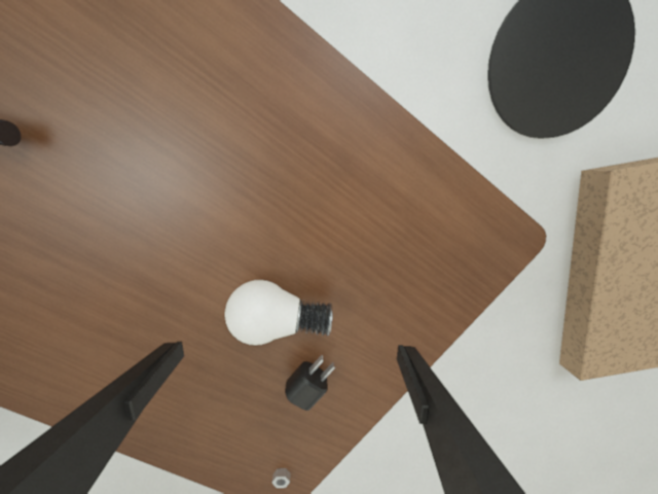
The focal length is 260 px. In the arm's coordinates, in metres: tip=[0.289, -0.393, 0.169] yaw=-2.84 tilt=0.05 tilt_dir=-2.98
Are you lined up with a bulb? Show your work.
Bulb: pixel (272, 314)
Where the gripper would land: (302, 263)
Offset right in the picture ≈ -0.019 m
Offset up in the picture ≈ -0.022 m
Picture right, in the arm's axes = (cos(yaw), sin(yaw)) = (cos(-2.84), sin(-2.84)) = (-0.955, -0.297)
Picture up, in the arm's axes = (-sin(yaw), cos(yaw)) = (0.297, -0.955)
Move = offset right × picture right + offset up × picture up = -0.019 × (-0.955, -0.297) + (-0.022) × (0.297, -0.955) = (0.012, 0.027) m
New position = tip + move = (0.289, -0.393) + (0.012, 0.027) = (0.301, -0.366) m
Length of the move = √(0.012² + 0.027²) = 0.030 m
Lined up (within 0.02 m)? 0.030 ≥ 0.02, so no
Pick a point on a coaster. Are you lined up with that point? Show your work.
Coaster: pixel (559, 63)
Where the gripper would land: (302, 263)
Offset right in the picture ≈ 0.176 m
Offset up in the picture ≈ 0.147 m
Picture right, in the arm's axes = (cos(yaw), sin(yaw)) = (cos(-2.84), sin(-2.84)) = (-0.955, -0.297)
Picture up, in the arm's axes = (-sin(yaw), cos(yaw)) = (0.297, -0.955)
Move = offset right × picture right + offset up × picture up = 0.176 × (-0.955, -0.297) + 0.147 × (0.297, -0.955) = (-0.124, -0.193) m
New position = tip + move = (0.289, -0.393) + (-0.124, -0.193) = (0.165, -0.586) m
Length of the move = √((-0.124)² + (-0.193)²) = 0.229 m
Lined up (within 0.02 m)? 0.229 ≥ 0.02, so no
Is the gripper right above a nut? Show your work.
Nut: pixel (281, 478)
Where the gripper would land: (302, 263)
Offset right in the picture ≈ -0.024 m
Offset up in the picture ≈ -0.235 m
Picture right, in the arm's axes = (cos(yaw), sin(yaw)) = (cos(-2.84), sin(-2.84)) = (-0.955, -0.297)
Picture up, in the arm's axes = (-sin(yaw), cos(yaw)) = (0.297, -0.955)
Move = offset right × picture right + offset up × picture up = -0.024 × (-0.955, -0.297) + (-0.235) × (0.297, -0.955) = (-0.047, 0.232) m
New position = tip + move = (0.289, -0.393) + (-0.047, 0.232) = (0.242, -0.161) m
Length of the move = √((-0.047)² + 0.232²) = 0.237 m
Lined up (within 0.02 m)? 0.237 ≥ 0.02, so no
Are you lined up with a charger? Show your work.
Charger: pixel (307, 384)
Where the gripper would land: (302, 263)
Offset right in the picture ≈ 0.004 m
Offset up in the picture ≈ -0.097 m
Picture right, in the arm's axes = (cos(yaw), sin(yaw)) = (cos(-2.84), sin(-2.84)) = (-0.955, -0.297)
Picture up, in the arm's axes = (-sin(yaw), cos(yaw)) = (0.297, -0.955)
Move = offset right × picture right + offset up × picture up = 0.004 × (-0.955, -0.297) + (-0.097) × (0.297, -0.955) = (-0.033, 0.091) m
New position = tip + move = (0.289, -0.393) + (-0.033, 0.091) = (0.256, -0.302) m
Length of the move = √((-0.033)² + 0.091²) = 0.097 m
Lined up (within 0.02 m)? 0.097 ≥ 0.02, so no
